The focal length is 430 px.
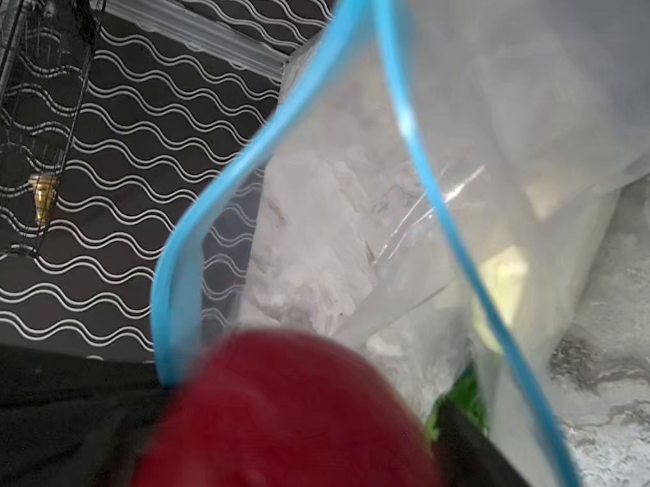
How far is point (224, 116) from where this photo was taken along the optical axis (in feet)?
2.280

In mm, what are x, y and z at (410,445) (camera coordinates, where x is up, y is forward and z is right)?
(-36, 91, 16)

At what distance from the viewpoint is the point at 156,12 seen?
0.610 m

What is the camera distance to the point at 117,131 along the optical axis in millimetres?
602

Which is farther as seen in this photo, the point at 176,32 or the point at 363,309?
the point at 176,32

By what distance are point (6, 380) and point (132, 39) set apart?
65.1cm

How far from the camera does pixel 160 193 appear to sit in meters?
0.639

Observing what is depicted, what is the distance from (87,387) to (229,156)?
2.073 ft

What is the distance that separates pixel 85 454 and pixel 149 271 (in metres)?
0.596

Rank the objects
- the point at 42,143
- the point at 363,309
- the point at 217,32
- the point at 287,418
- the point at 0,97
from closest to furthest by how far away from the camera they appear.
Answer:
the point at 287,418 → the point at 363,309 → the point at 0,97 → the point at 42,143 → the point at 217,32

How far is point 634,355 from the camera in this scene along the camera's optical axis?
23.4 centimetres

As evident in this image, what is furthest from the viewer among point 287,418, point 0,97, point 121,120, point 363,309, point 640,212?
point 121,120

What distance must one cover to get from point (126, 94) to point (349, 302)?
17.99 inches

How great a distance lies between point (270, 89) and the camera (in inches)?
29.15

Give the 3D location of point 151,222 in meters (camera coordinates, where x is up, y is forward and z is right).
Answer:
(0.032, 0.632, -0.267)

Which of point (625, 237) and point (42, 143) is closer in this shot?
point (625, 237)

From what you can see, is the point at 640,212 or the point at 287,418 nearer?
the point at 287,418

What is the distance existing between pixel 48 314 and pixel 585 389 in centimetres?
59.7

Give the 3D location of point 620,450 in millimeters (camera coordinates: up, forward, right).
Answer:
(-92, 235, 141)

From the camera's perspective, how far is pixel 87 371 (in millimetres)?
106

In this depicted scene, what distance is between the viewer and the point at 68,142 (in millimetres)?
560

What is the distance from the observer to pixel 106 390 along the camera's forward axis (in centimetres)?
10.4

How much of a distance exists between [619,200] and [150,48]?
0.637 metres
